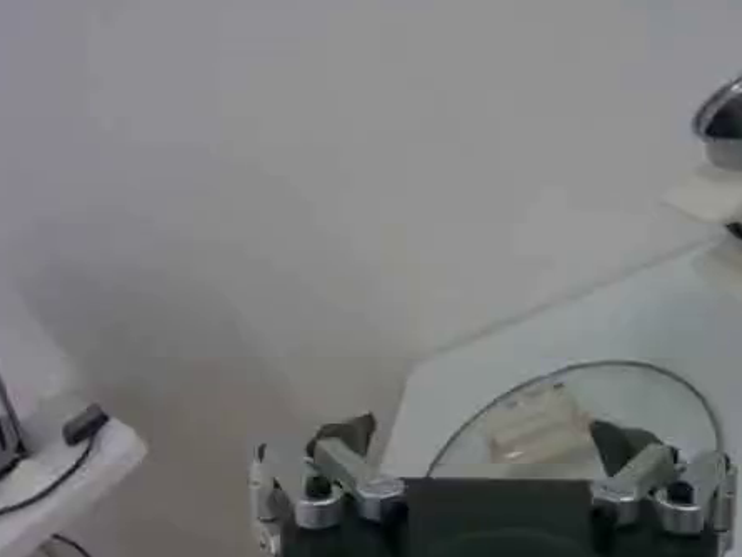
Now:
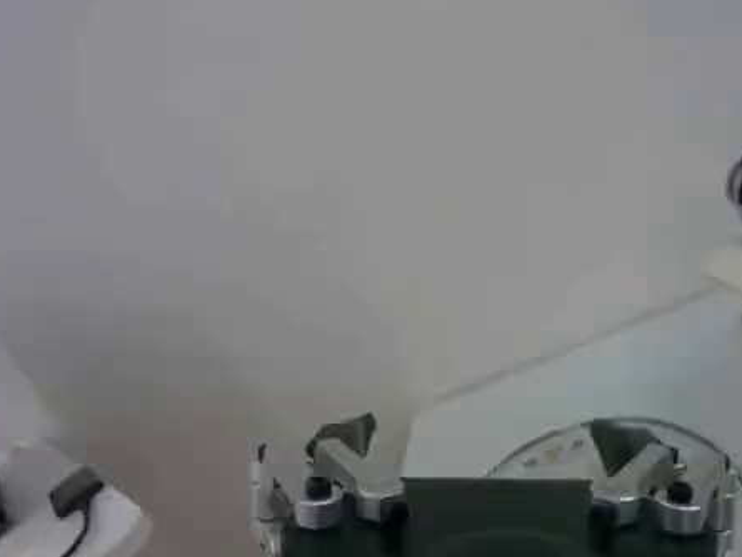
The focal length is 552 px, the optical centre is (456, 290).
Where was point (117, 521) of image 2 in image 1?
[117, 443]
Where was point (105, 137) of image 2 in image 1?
[109, 95]
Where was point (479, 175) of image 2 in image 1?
[469, 127]
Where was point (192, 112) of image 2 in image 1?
[190, 68]
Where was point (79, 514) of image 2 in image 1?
[86, 440]
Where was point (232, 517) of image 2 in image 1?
[242, 466]
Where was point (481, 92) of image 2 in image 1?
[469, 42]
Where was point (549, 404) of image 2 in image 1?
[538, 351]
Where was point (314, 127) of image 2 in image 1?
[307, 81]
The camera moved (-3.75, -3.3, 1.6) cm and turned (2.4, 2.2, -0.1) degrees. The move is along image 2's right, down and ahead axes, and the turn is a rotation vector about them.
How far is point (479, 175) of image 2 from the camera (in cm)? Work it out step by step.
Same point in image 1: (469, 127)
Lens distortion: small
Without the rotation = (469, 127) rotated by (-2.4, -2.2, 0.1) degrees = (448, 152)
Parallax in x = 448 - 479 = -31 px
Pixels from centre = 448 - 456 = -8 px
Depth = (focal length · move right - pixels from centre · move ahead) / parallax = (552 · (-3.75) - (-8) · 1.6) / (-31) = (-2070 - (-12.8)) / (-31) = -2057.2 / (-31) = 66.4 cm
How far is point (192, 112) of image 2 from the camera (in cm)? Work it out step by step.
Same point in image 1: (190, 68)
Lens distortion: small
Without the rotation = (190, 68) rotated by (-2.4, -2.2, 0.1) degrees = (168, 90)
Parallax in x = 168 - 192 = -24 px
Pixels from centre = 168 - 456 = -288 px
Depth = (focal length · move right - pixels from centre · move ahead) / parallax = (552 · (-3.75) - (-288) · 1.6) / (-24) = (-2070 - (-460.8)) / (-24) = -1609.2 / (-24) = 67.0 cm
